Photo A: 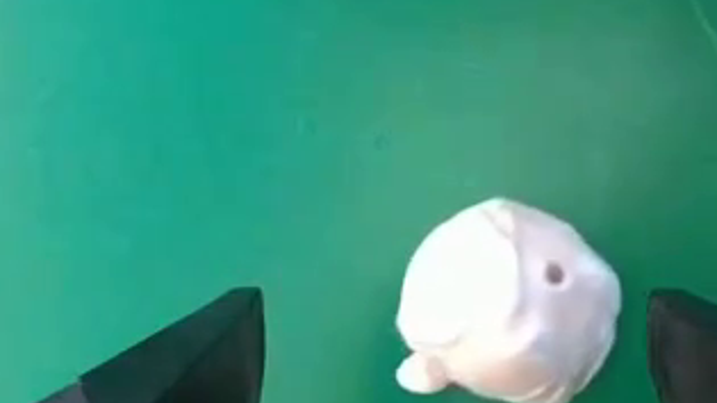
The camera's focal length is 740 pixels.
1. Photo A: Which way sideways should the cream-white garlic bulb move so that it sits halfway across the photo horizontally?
Left
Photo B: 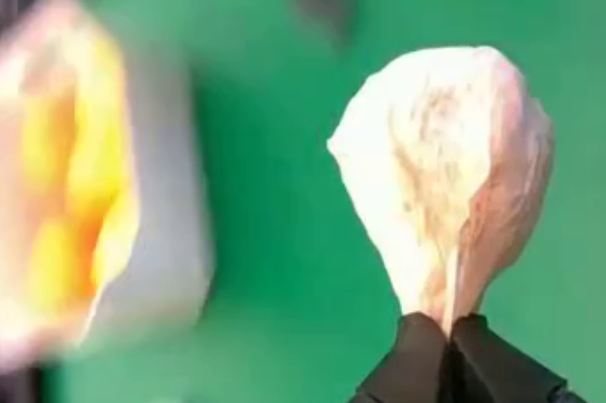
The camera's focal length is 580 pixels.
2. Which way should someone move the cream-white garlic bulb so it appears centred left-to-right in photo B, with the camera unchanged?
Left
